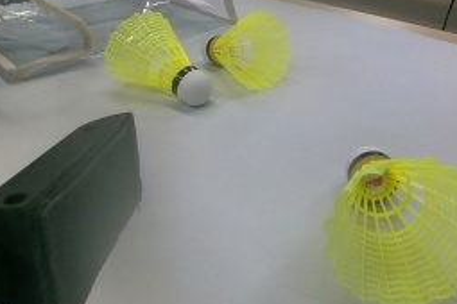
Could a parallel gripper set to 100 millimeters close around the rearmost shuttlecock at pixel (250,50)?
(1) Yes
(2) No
1
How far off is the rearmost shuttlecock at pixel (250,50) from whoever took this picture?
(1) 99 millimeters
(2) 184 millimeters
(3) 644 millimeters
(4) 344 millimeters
4
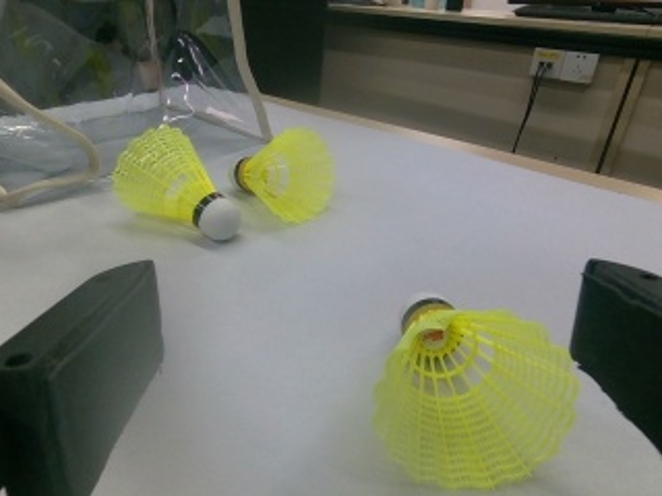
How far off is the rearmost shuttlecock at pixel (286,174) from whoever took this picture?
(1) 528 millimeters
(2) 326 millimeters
2
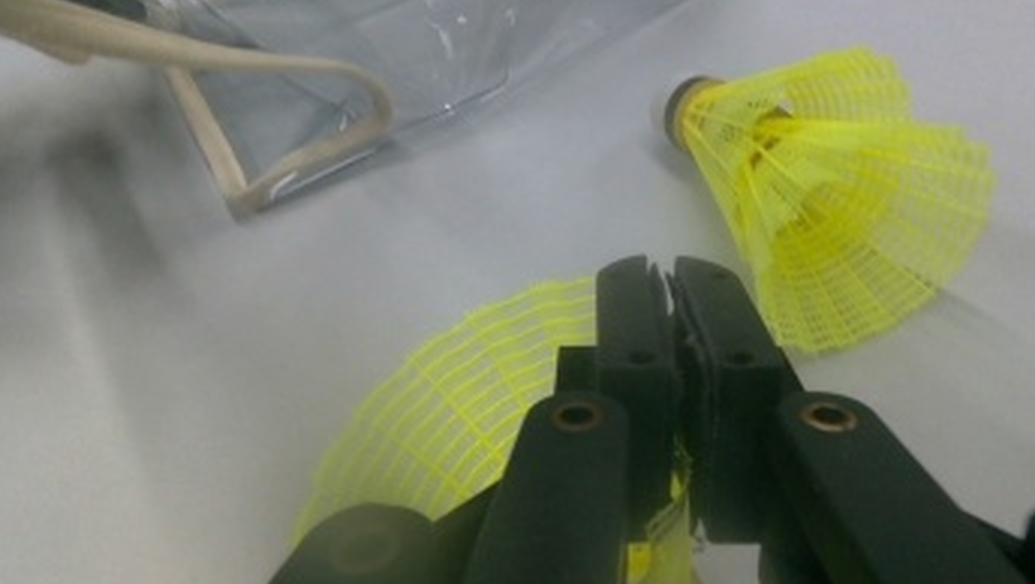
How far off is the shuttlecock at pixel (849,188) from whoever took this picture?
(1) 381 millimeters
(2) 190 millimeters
2
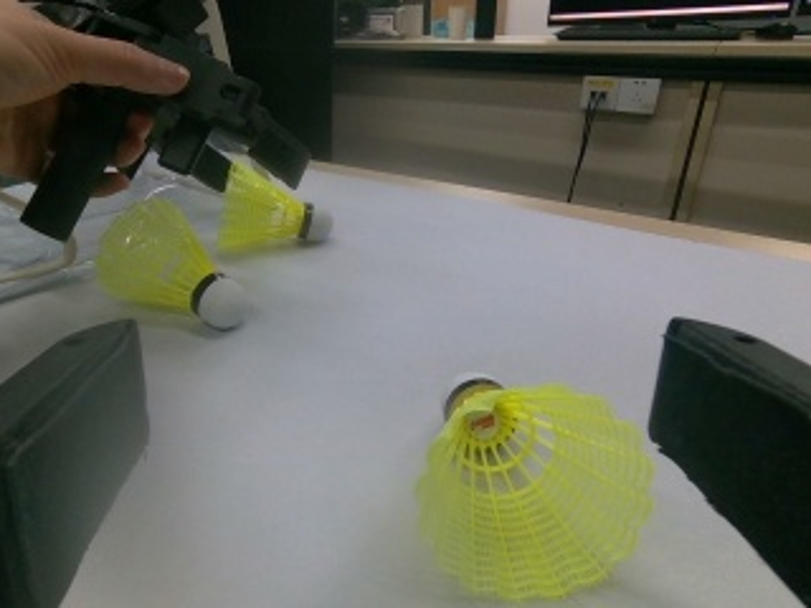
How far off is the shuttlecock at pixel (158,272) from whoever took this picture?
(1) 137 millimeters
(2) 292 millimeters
2
